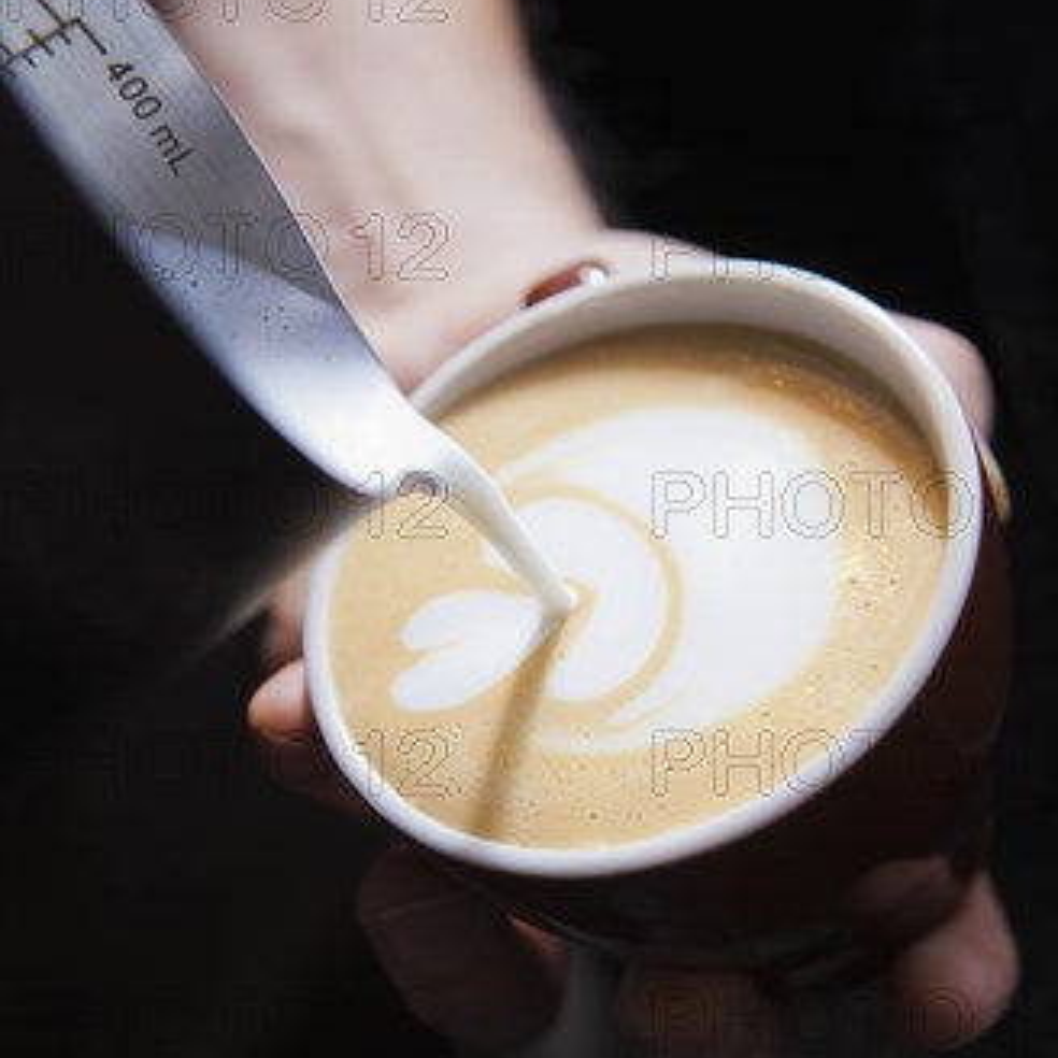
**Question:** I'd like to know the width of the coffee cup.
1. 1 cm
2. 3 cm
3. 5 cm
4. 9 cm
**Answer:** 4

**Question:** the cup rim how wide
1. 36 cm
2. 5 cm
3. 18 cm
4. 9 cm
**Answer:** 4

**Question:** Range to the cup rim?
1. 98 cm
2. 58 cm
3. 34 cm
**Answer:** 3

